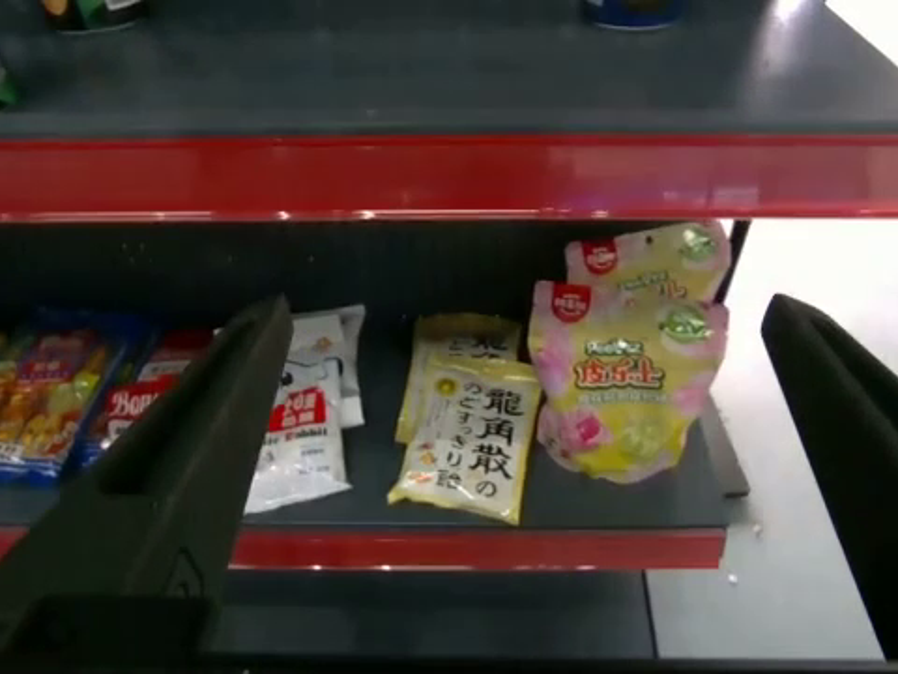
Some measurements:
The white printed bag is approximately 11.8 centimeters in width.
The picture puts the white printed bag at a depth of 64.8 centimeters.
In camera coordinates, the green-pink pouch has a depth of 56.7 centimeters.
